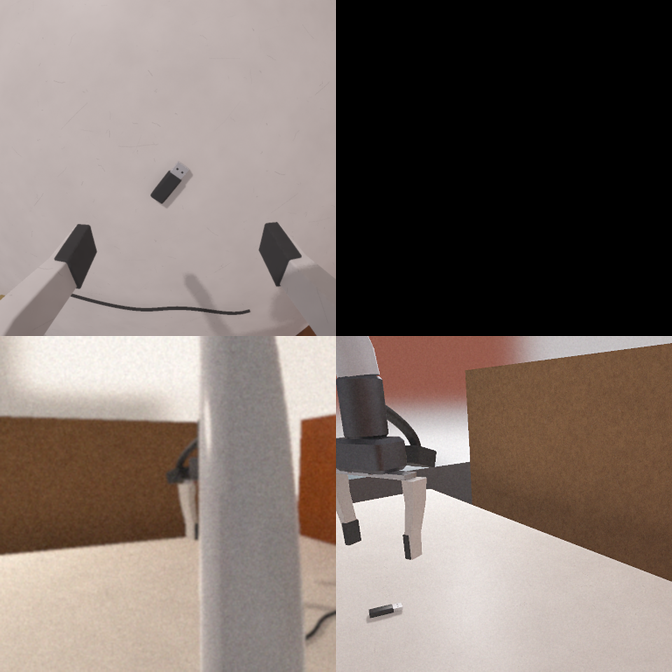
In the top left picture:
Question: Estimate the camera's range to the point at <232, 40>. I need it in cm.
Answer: ~15.1 centimeters

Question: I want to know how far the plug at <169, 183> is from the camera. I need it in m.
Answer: ~0.186 meters

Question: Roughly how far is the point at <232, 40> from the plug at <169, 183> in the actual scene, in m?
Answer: ~0.138 meters

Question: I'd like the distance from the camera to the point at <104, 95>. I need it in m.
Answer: ~0.170 meters

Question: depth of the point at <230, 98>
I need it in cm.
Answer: ~16.8 centimeters

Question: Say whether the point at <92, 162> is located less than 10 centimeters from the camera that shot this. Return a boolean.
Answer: false

